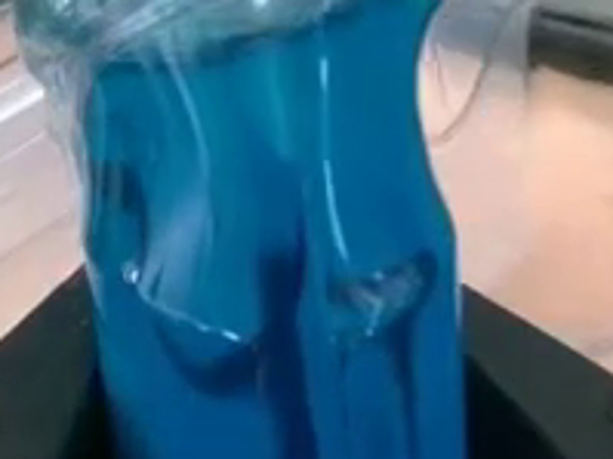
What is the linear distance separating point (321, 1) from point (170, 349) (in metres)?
0.031

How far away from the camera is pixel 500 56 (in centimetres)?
29.6

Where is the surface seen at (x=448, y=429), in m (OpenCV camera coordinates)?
(0.011, 0.016, 0.085)

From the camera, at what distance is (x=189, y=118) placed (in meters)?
0.079

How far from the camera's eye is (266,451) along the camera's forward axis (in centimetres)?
8.2

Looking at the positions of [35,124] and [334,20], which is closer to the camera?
[334,20]

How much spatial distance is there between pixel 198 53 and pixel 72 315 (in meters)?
0.026

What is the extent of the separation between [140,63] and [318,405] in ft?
0.101

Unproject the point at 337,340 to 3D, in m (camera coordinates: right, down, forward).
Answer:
(0.002, 0.009, 0.081)

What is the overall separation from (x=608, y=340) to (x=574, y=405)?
24.3cm

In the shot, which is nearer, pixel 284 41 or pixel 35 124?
pixel 284 41

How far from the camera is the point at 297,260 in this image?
8.0cm

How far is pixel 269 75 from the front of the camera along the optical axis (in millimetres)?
79

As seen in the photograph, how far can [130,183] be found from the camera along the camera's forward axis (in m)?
0.081

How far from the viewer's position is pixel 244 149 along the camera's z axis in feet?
0.260

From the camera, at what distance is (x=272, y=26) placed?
0.260 ft

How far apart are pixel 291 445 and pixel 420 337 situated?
0.013 meters

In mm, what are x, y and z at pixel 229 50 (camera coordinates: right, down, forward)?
(-6, -14, 79)

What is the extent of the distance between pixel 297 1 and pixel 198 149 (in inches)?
0.56

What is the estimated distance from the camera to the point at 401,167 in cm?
8.4
